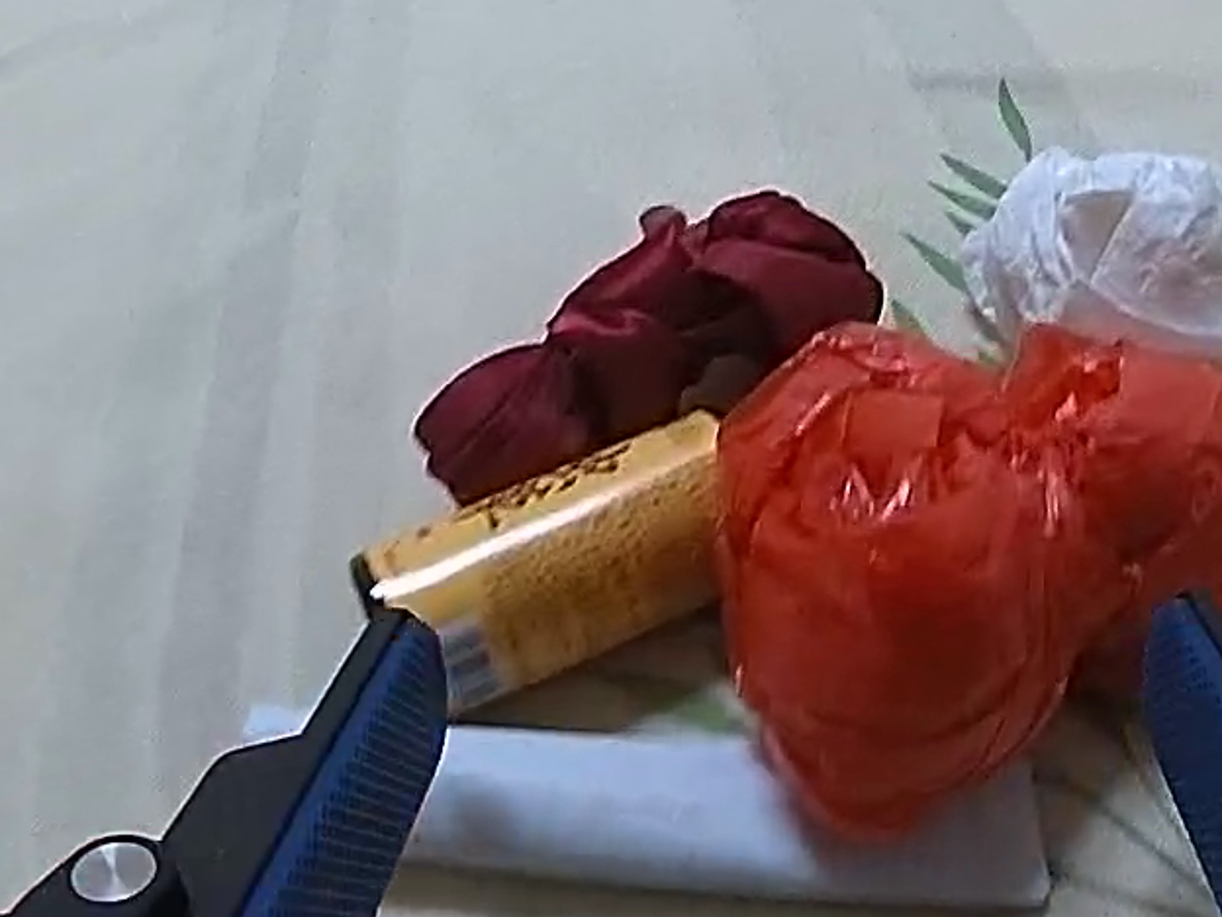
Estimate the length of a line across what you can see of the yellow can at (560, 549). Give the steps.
Physical size ~ 2.3 cm
Edge pixels: (531, 480), (605, 655)
Apparent size = sqrt((605 - 531)**2 + (655 - 480)**2) = 190 px
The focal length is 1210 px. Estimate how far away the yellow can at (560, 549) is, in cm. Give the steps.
Depth = focal length * physical size / apparent size = 1210 * 2.3 / 190 = 14.6 cm
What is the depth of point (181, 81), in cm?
25.3
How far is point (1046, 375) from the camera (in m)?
0.143
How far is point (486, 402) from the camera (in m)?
0.156
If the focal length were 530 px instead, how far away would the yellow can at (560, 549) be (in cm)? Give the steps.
Depth = focal length * physical size / apparent size = 530 * 2.3 / 190 = 6.4 cm
